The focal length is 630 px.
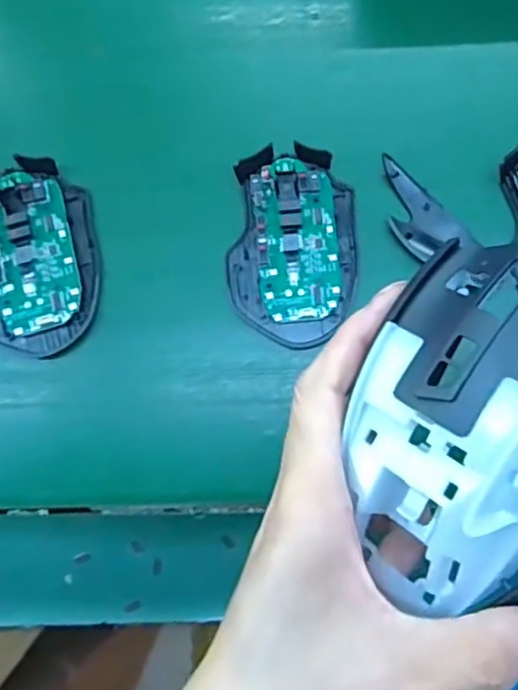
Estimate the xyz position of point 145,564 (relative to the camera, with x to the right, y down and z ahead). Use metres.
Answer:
(-0.054, 0.109, 0.350)

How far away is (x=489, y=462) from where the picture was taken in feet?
0.540

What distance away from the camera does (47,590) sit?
1.159 feet

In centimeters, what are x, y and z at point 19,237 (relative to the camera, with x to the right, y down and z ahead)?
(-13.3, -6.4, 37.6)

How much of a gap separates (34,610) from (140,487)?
74mm

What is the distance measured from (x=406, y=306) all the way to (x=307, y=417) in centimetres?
4.5

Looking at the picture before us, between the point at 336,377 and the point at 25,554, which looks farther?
the point at 25,554

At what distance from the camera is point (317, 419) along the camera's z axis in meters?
0.192

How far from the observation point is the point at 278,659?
0.562 ft

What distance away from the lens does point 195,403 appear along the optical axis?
376mm

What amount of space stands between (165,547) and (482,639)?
21.4 centimetres

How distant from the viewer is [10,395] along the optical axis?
1.216 ft

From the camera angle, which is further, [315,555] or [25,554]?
[25,554]

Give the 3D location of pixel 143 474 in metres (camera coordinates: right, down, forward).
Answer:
(-0.059, 0.066, 0.362)

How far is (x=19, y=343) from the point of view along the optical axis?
0.371 metres

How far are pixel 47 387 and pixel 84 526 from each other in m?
0.076

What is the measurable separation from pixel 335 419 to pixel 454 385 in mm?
39

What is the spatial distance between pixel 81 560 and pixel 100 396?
83mm

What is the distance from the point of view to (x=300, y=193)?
14.23 inches

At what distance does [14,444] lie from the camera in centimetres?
36.7
